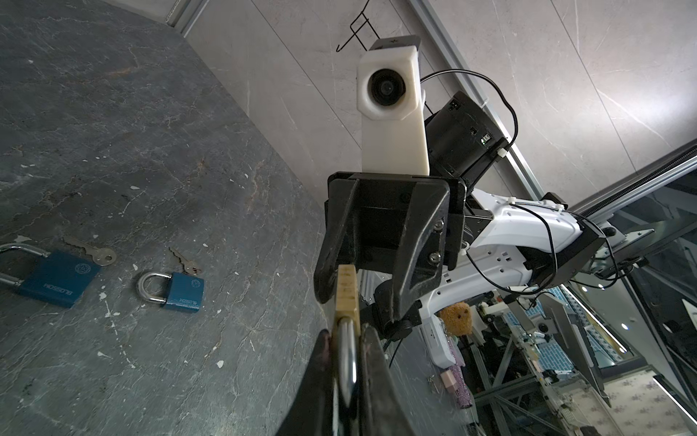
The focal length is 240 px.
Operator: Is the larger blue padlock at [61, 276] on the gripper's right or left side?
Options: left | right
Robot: left
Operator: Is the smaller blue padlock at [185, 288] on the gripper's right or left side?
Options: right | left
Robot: left
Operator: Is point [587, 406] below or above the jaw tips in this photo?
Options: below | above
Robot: below
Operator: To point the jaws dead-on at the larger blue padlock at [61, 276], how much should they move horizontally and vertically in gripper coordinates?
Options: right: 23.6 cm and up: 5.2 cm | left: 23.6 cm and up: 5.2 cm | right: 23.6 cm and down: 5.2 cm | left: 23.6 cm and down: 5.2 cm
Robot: left: 23.6 cm and down: 5.2 cm
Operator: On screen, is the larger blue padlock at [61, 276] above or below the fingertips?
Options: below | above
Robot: above
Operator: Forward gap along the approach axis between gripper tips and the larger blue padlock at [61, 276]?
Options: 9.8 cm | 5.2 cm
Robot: 9.8 cm
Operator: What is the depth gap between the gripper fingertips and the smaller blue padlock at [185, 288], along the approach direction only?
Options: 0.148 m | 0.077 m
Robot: 0.148 m
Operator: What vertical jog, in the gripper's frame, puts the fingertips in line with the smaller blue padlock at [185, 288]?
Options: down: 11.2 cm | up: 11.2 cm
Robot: down: 11.2 cm
